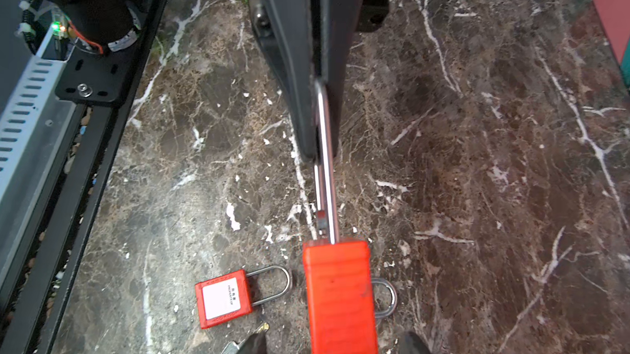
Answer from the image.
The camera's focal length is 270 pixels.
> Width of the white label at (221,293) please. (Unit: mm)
Approximately 32 millimeters
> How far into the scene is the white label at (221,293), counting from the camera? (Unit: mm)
Approximately 255 millimeters
